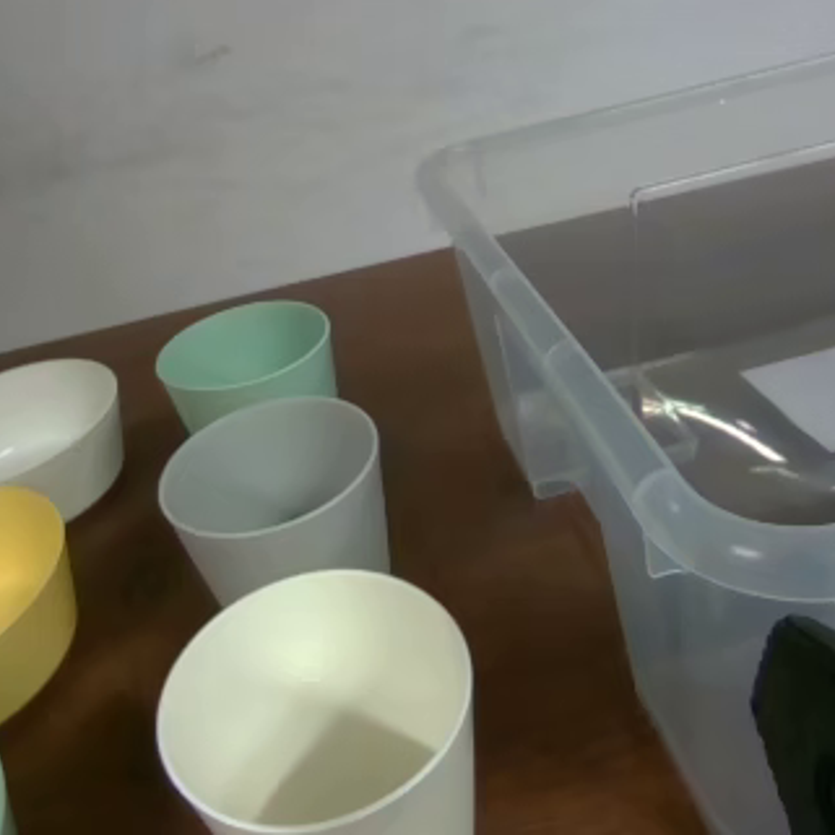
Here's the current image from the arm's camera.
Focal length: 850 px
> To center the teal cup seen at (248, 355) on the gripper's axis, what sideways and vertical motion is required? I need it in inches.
Aligning the claw with the teal cup seen at (248, 355) in the tool frame takes 2.2in to the left and 3.9in down.
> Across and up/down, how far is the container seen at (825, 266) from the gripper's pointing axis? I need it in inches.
In the tool frame, pointing the fingers straight at the container seen at (825, 266) calls for a shift of 9.0in to the right and 2.6in down.
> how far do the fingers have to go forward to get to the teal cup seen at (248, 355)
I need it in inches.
Close to 11.5in.
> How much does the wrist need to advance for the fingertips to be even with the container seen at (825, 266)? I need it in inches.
12.8in in the pointing direction.
